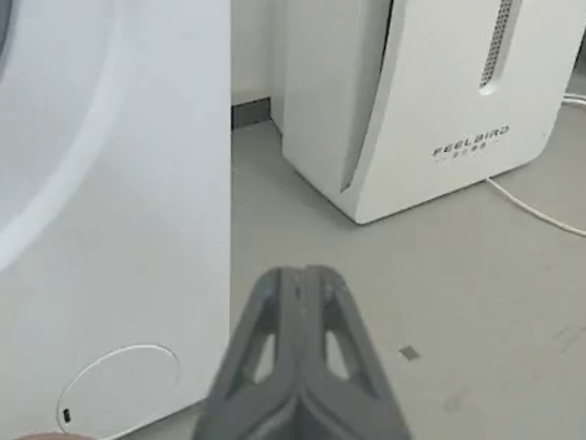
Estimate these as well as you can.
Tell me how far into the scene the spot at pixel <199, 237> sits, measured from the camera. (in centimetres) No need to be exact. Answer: Relative to the camera, the spot at pixel <199, 237> sits at a depth of 58 cm.
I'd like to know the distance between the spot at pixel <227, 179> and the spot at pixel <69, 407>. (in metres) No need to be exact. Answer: From the spot at pixel <227, 179> to the spot at pixel <69, 407> it is 0.24 m.
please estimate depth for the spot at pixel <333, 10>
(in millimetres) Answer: Measured from the camera, the spot at pixel <333, 10> is 864 mm away.
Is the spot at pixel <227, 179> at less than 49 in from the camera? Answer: Yes
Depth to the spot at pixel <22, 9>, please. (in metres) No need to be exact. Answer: In camera coordinates, the spot at pixel <22, 9> has a depth of 0.43 m.
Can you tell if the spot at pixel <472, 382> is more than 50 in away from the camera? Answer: No
